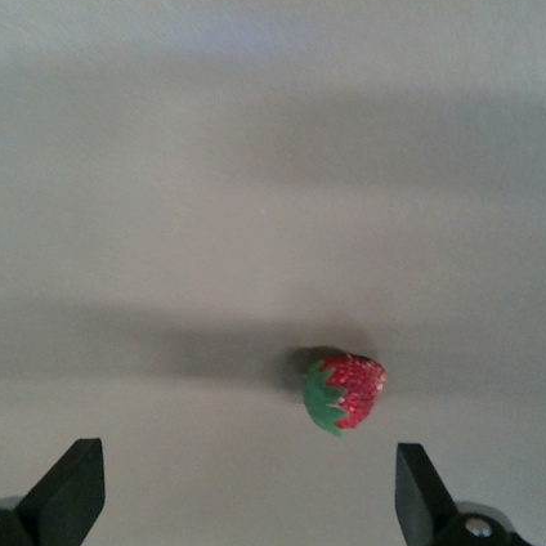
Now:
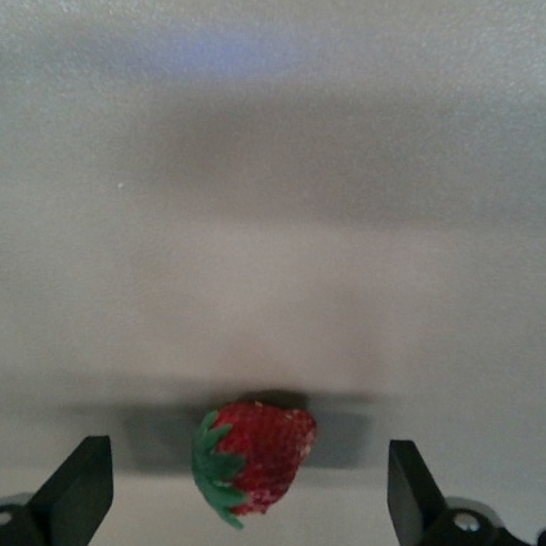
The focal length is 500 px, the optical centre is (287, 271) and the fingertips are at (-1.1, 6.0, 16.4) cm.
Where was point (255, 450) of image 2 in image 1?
[350, 385]
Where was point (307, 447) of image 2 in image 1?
[380, 385]
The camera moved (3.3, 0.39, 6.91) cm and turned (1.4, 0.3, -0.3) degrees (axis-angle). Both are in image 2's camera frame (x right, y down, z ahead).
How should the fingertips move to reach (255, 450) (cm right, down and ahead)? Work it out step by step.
In image 1: (350, 385)
Lens distortion: small
With the camera's turn undone = (350, 385) rotated by (-1.4, -0.3, 0.3) degrees = (347, 398)
Shift in x = 347 - 255 = 92 px
Pixels from centre = 347 - 287 = 60 px
Depth = (focal length × move right - pixels from centre × move ahead) / shift = (500 × 3.3 - 60 × 6.91) / 92 = (1650 - 414.6) / 92 = 1235.4 / 92 = 13.4 cm
Right of the camera = (x - centre x) × depth / focal length = (255 - 287) × 13.4 / 500 = -0.9 cm
Down from the camera = (y - centre y) × depth / focal length = (450 - 271) × 13.4 / 500 = 4.8 cm
Offset = (right, down, depth) - fingertips = (-0.9, 4.8, 13.4) - (-1.1, 6.0, 16.4) = (0.2, -1.2, -3.0) cm
Is that point where the fingertips would close? maybe
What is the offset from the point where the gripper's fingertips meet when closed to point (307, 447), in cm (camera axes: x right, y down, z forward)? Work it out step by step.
In image 1: (380, 385)
Lens distortion: small
With the camera's turn undone = (380, 385) rotated by (-1.4, -0.3, 0.3) degrees = (377, 398)
Shift in x = 377 - 307 = 70 px
Pixels from centre = 377 - 287 = 90 px
Depth = (focal length × move right - pixels from centre × move ahead) / shift = (500 × 3.3 - 90 × 6.91) / 70 = (1650 - 621.9) / 70 = 1028.1 / 70 = 14.7 cm
Right of the camera = (x - centre x) × depth / focal length = (307 - 287) × 14.7 / 500 = 0.6 cm
Down from the camera = (y - centre y) × depth / focal length = (447 - 271) × 14.7 / 500 = 5.2 cm
Offset = (right, down, depth) - fingertips = (0.6, 5.2, 14.7) - (-1.1, 6.0, 16.4) = (1.7, -0.8, -1.7) cm
Is that point where the fingertips would close? yes
